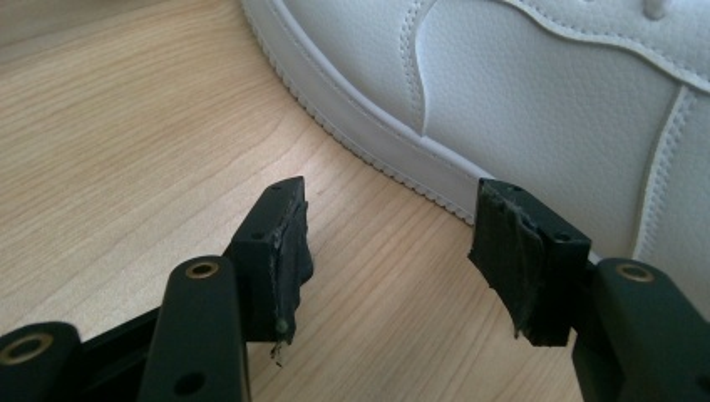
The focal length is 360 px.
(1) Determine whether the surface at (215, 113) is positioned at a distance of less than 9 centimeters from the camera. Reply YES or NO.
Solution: NO
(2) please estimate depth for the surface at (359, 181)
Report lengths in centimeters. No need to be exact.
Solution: 15 centimeters
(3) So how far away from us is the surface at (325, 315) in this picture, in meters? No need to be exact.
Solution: 0.13 meters
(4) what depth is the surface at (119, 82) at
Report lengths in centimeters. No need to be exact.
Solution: 14 centimeters
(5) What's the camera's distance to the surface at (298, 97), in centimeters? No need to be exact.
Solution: 15 centimeters
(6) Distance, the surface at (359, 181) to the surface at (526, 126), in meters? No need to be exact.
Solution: 0.07 meters
